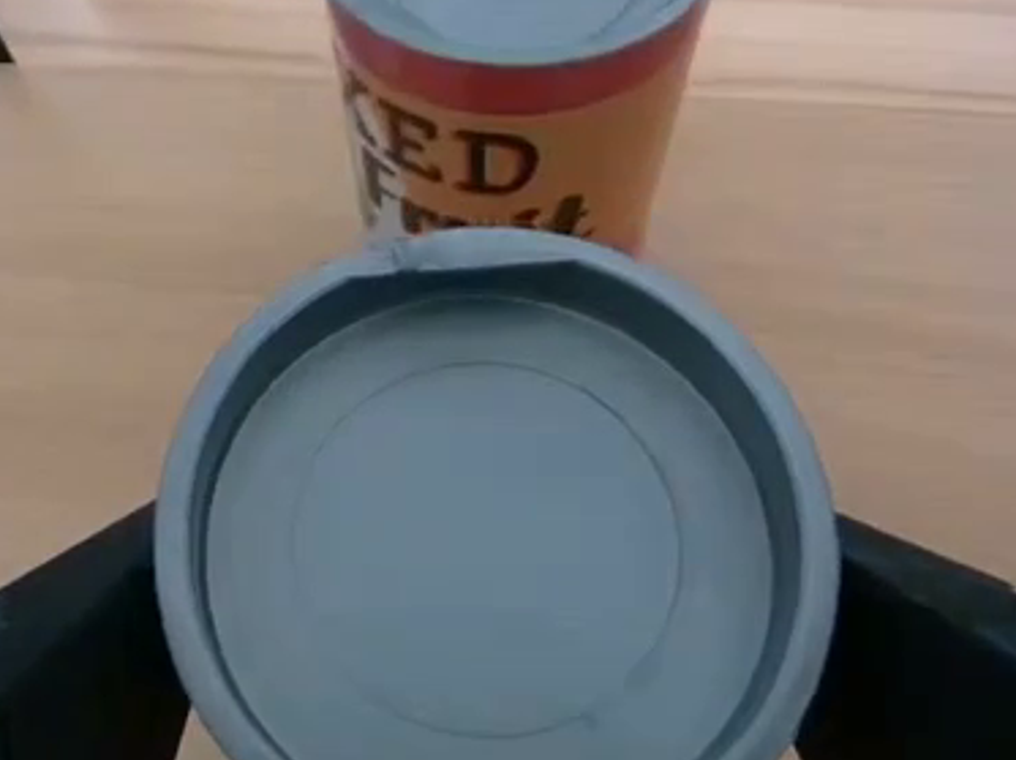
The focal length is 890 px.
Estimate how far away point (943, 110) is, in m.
0.28
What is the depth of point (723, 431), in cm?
8.8
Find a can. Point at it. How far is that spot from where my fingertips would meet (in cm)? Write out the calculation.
Where the fingertips would meet: pixel (484, 513), depth ≈ 10.9 cm
Can: pixel (499, 562), depth ≈ 8.5 cm
Ahead = object depth - fingertip depth = 8.5 - 10.9 = -2.4 cm
Right of the fingertips ≈ -0.1 cm
Down from the fingertips ≈ 0.1 cm
Straight-line distance = sqrt(ahead^2 + right^2 + down^2) = sqrt((-2.4)^2 + (-0.1)^2 + 0.1^2) = 2.4 cm
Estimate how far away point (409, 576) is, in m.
0.09
